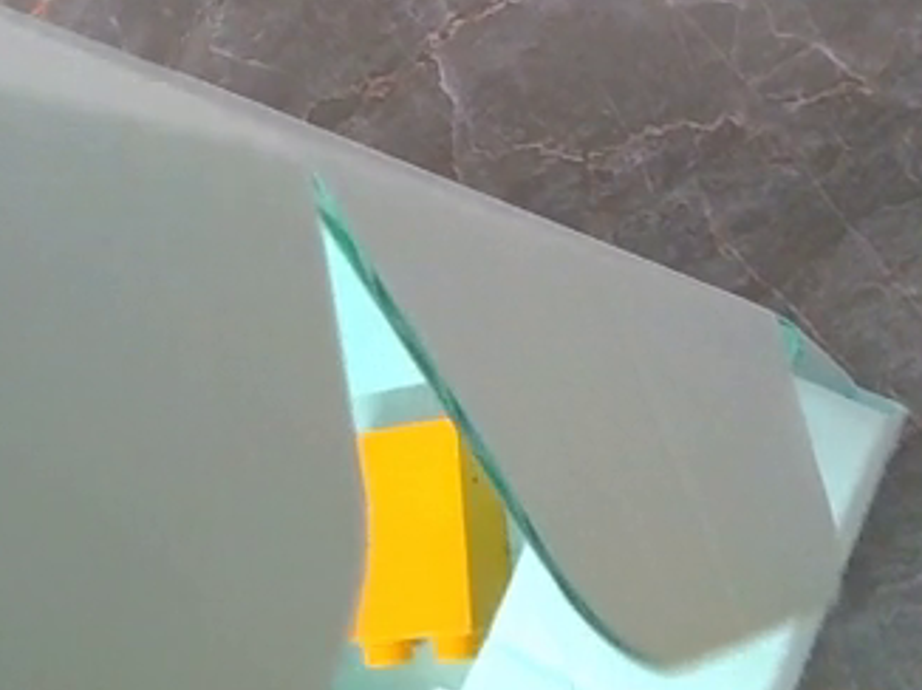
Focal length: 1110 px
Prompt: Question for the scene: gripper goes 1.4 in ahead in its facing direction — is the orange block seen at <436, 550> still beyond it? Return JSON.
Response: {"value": true}

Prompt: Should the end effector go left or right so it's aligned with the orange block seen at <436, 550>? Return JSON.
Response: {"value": "left"}

